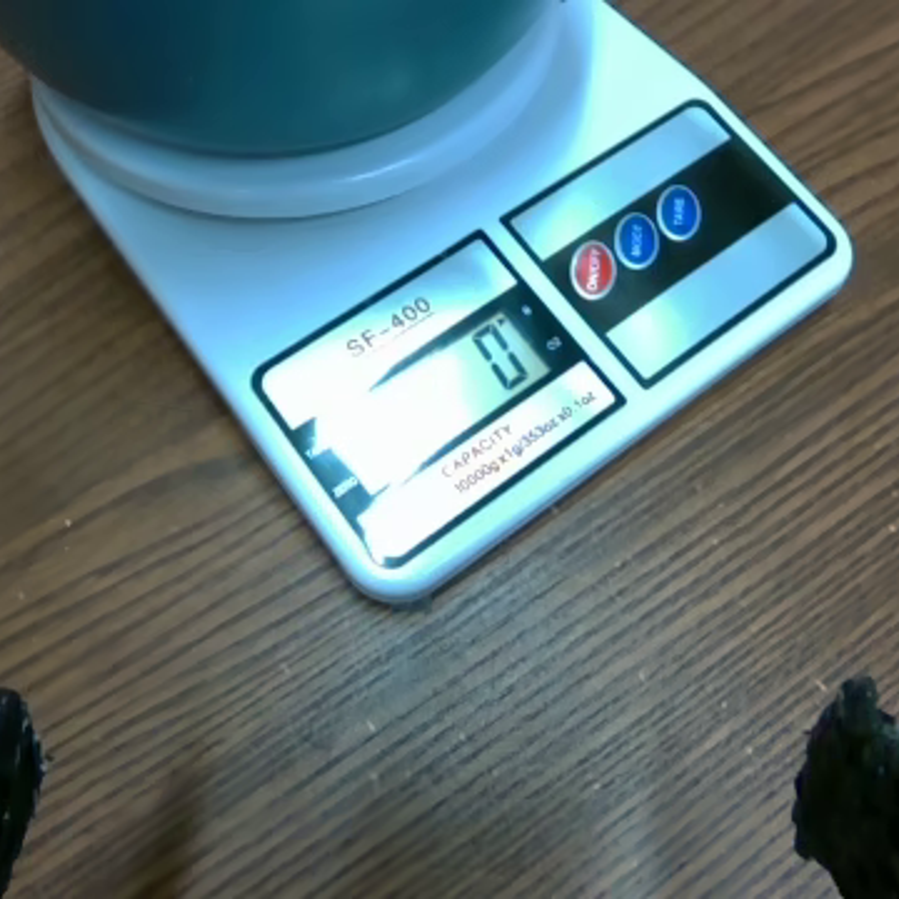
Input: lateral offset of the white scale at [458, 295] from the end effector's fingertips.
Output: 0.6 cm to the right
Input: Seen from my wrist camera, is the white scale above or below my line, and how far?
Output: 2.1 cm up
Input: What's the range from the camera to the white scale?
Output: 19.2 cm
